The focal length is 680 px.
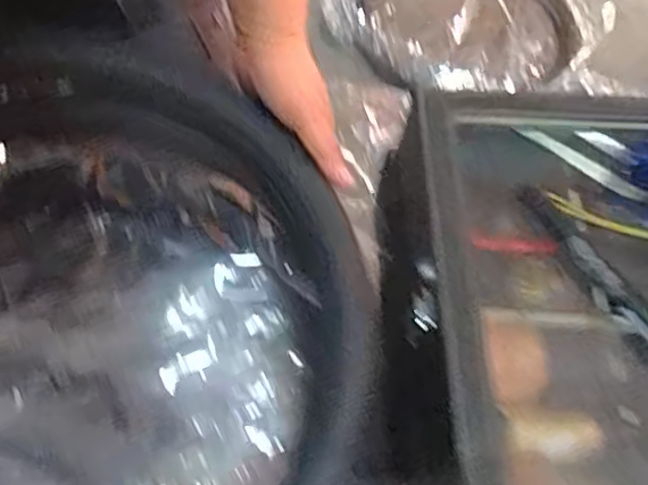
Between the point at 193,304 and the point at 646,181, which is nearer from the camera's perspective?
the point at 646,181

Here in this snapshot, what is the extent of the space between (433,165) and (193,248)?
0.695 ft

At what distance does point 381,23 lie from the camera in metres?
1.192

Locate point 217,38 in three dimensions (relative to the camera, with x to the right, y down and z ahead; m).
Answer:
(-0.093, -0.177, 0.585)

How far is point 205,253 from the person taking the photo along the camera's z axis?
561mm

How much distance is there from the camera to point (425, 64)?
3.810 feet

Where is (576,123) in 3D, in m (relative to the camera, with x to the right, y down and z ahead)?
(0.187, -0.089, 0.516)

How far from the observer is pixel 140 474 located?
53.8 centimetres

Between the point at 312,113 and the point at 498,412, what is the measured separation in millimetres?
217

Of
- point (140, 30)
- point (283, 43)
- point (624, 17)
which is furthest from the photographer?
point (624, 17)

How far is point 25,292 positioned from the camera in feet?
1.789

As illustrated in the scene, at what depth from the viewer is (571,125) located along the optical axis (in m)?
0.517

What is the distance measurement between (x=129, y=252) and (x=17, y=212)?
0.095 m

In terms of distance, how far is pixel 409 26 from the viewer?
1.203 m

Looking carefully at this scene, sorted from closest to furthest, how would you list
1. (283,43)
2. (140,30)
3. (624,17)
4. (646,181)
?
(283,43), (646,181), (140,30), (624,17)

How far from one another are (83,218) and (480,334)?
0.337 metres

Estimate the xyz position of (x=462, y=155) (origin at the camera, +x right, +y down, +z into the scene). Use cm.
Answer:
(9.7, -6.2, 48.9)

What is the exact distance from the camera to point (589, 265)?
1.459ft

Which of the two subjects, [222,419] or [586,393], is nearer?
[586,393]

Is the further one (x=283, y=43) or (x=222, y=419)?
(x=222, y=419)

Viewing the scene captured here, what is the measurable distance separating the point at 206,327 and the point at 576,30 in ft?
3.239

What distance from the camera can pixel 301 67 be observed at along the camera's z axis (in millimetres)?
438

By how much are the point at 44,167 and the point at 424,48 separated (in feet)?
2.579
